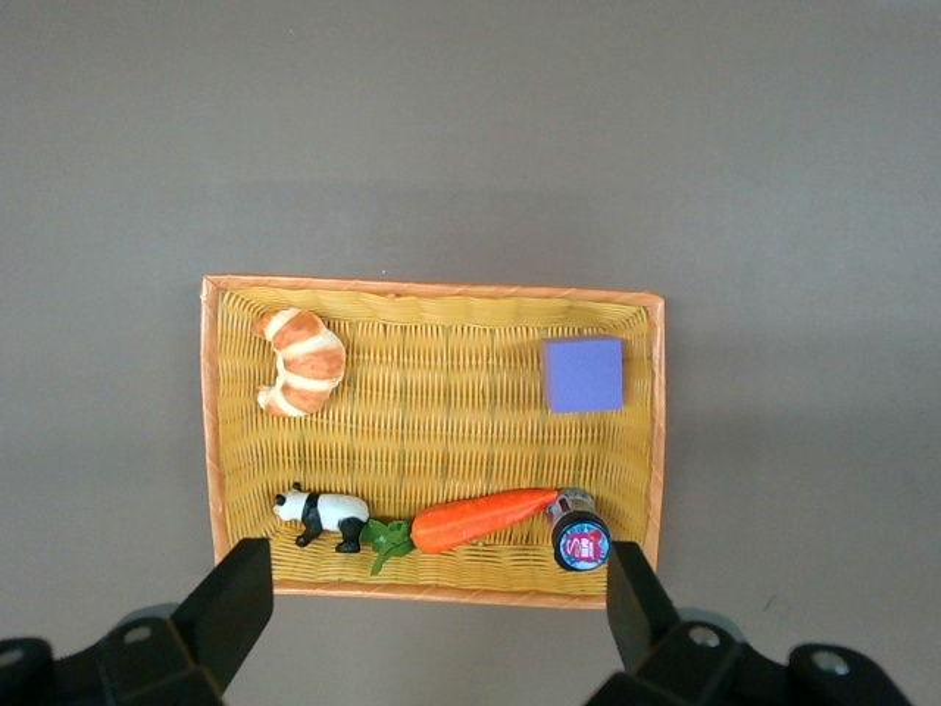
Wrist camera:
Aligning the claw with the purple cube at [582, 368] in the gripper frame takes 10.0 cm to the right and 2.7 cm up.
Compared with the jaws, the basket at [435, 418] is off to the left.
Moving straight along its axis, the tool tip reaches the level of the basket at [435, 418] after 38.3 cm.
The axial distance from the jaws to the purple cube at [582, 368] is 31.8 cm.
